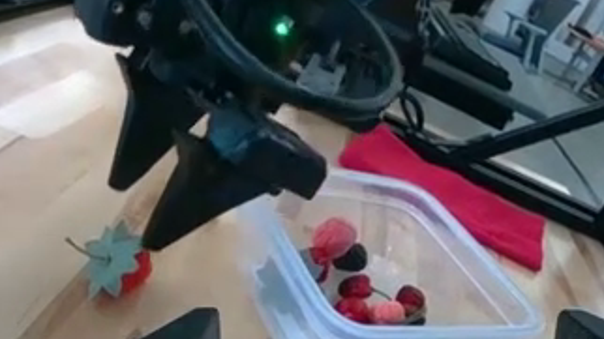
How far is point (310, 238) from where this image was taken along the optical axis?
1.536ft

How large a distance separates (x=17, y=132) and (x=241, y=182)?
232mm

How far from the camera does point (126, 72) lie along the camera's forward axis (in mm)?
348

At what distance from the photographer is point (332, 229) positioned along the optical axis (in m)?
0.432

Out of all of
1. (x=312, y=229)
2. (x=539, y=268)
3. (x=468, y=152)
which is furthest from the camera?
(x=468, y=152)

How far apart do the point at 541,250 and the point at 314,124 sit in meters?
0.295

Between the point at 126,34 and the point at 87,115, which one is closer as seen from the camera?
the point at 126,34

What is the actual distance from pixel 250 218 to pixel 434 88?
2.426 feet

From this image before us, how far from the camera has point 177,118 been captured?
0.367 m

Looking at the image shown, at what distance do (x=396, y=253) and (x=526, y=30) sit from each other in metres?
3.826

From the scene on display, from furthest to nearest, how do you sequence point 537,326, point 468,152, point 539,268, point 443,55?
point 443,55, point 468,152, point 539,268, point 537,326

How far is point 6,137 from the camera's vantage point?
17.50 inches

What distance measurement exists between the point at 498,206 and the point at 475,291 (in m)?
0.322

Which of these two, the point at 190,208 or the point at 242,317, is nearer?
the point at 190,208

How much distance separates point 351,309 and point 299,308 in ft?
0.277

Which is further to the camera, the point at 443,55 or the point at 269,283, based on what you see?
the point at 443,55

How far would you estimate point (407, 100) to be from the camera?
2.673 feet

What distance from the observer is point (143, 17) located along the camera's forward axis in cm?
27.7

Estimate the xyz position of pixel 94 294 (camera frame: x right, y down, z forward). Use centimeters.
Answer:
(-11.4, 7.0, 33.6)

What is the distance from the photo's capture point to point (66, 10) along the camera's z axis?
28.98 inches

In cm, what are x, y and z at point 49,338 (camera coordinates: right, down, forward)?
(-12.4, 8.3, 29.9)

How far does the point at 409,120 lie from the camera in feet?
2.599

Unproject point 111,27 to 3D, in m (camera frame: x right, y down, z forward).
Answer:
(-0.081, -0.061, 0.273)
